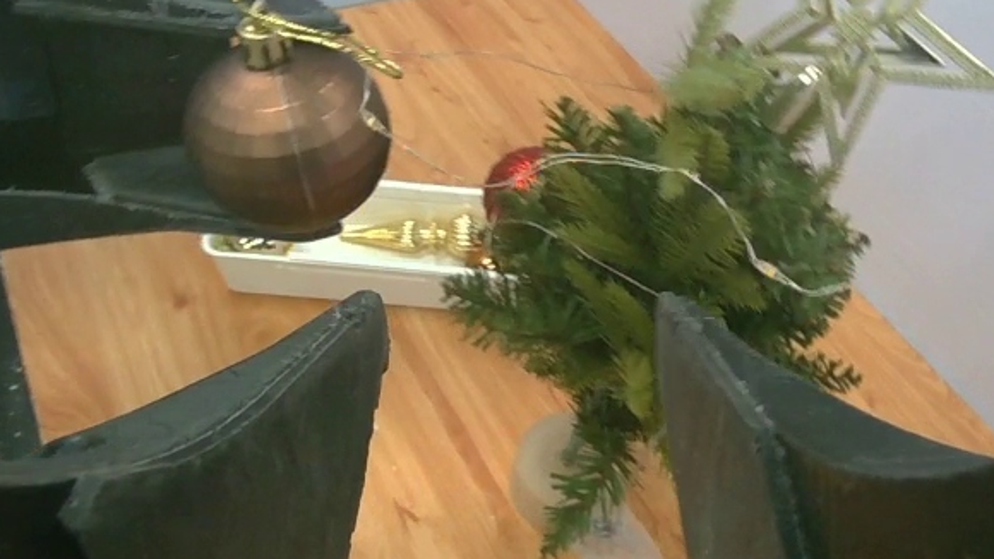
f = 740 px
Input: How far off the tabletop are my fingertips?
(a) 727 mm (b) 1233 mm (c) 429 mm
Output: c
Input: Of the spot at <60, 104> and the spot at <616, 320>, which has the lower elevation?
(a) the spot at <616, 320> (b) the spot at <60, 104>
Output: a
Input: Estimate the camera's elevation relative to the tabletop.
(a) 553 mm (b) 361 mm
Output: a
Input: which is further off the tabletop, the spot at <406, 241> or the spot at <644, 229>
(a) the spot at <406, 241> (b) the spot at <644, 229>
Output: b
